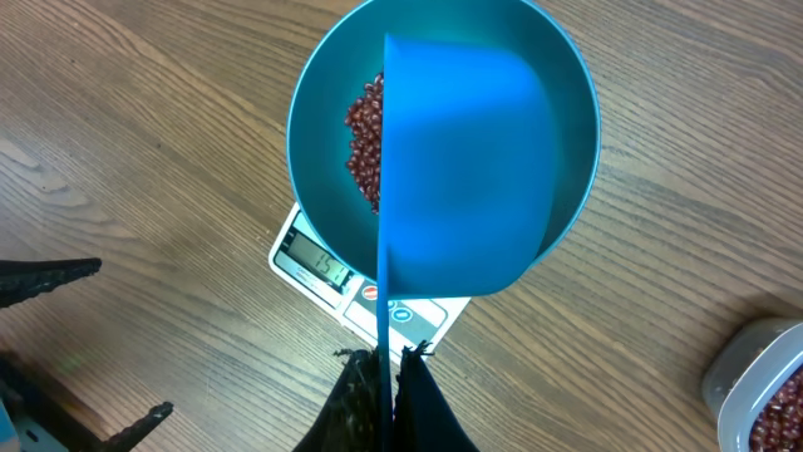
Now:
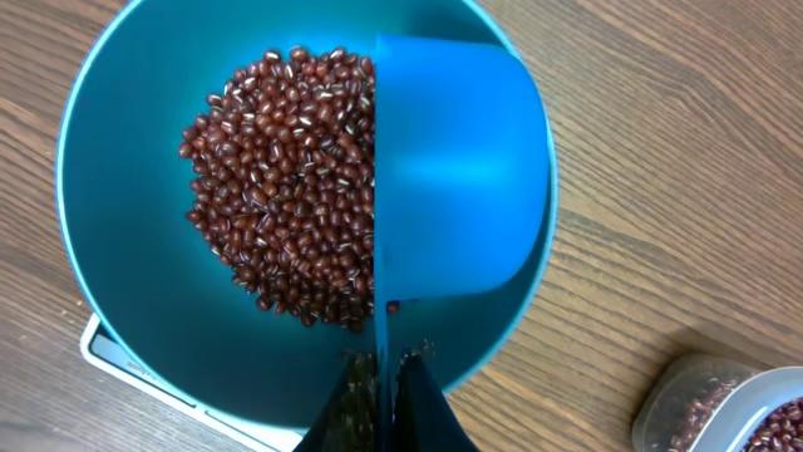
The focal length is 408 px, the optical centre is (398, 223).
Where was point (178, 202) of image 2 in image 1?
[342, 155]
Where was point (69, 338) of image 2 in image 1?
[260, 255]
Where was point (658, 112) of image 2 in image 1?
[736, 91]
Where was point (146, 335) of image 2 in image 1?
[324, 227]
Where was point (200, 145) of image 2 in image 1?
[357, 116]
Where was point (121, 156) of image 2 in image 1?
[316, 119]
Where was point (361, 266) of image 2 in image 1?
hidden
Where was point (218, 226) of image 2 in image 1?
[365, 172]
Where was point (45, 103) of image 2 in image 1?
[260, 98]
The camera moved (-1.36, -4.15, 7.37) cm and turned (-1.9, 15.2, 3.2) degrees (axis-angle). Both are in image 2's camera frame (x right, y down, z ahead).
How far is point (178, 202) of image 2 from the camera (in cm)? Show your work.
In image 1: (342, 155)
Lens distortion: small
With the camera's turn undone = (342, 155) rotated by (1.9, -15.2, -3.2) degrees = (219, 142)
Disparity in y = 142 − 202 = -60 px
Pixels from centre = 142 − 223 = -81 px
Depth = (focal length × move down − pixels from centre × move ahead) / disparity = (408 × (-4.15) − (-81) × 7.37) / (-60) = (-1693.2 − (-596.97)) / (-60) = -1096.23 / (-60) = 18.3 cm
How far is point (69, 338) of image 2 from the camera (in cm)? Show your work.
In image 1: (260, 255)
Lens distortion: small
With the camera's turn undone = (260, 255) rotated by (1.9, -15.2, -3.2) degrees = (127, 257)
Disparity in y = 257 − 338 = -81 px
Pixels from centre = 257 − 223 = 34 px
Depth = (focal length × move down − pixels from centre × move ahead) / disparity = (408 × (-4.15) − 34 × 7.37) / (-81) = (-1693.2 − 250.58) / (-81) = -1943.78 / (-81) = 24.0 cm
